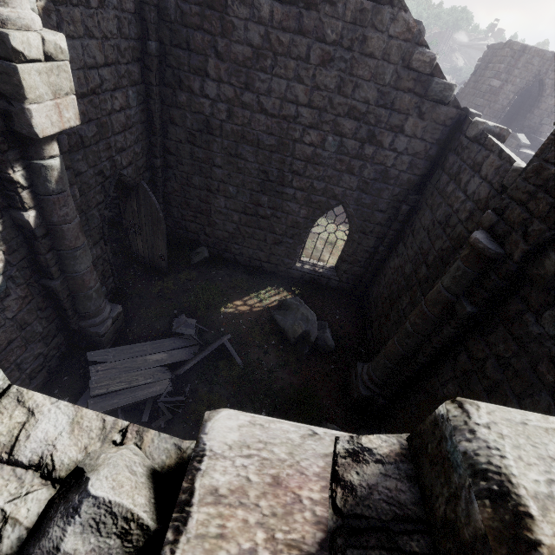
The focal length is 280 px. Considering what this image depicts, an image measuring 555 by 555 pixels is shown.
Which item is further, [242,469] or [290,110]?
[290,110]

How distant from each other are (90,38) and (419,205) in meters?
9.24

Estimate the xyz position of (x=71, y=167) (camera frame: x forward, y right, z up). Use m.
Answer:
(5.59, -4.15, 2.21)

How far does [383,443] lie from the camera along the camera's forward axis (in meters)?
1.40

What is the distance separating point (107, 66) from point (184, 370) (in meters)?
7.36

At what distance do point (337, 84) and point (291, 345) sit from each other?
7.74 metres

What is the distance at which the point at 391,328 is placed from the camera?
8.55 metres

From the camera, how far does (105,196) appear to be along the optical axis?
24.0 feet

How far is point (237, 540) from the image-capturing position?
3.69 feet

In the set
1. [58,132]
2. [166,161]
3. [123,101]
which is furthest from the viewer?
[166,161]

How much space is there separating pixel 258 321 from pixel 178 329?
2.74m

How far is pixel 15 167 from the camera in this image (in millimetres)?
4461

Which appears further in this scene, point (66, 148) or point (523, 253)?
point (66, 148)

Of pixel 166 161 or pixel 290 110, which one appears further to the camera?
pixel 166 161

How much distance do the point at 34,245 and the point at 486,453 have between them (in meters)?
7.09

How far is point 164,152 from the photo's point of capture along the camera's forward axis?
30.1 ft

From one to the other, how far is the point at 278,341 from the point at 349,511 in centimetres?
798

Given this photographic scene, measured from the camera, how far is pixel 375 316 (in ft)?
32.7

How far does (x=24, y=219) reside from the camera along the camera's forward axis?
489cm

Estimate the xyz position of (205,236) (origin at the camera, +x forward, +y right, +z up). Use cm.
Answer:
(1108, -286, 164)

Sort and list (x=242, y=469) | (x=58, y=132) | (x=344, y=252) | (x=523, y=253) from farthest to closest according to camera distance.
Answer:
(x=344, y=252) → (x=58, y=132) → (x=523, y=253) → (x=242, y=469)

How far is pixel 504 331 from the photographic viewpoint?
4.70 m

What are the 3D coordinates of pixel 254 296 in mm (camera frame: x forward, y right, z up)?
(10633, -881, -714)
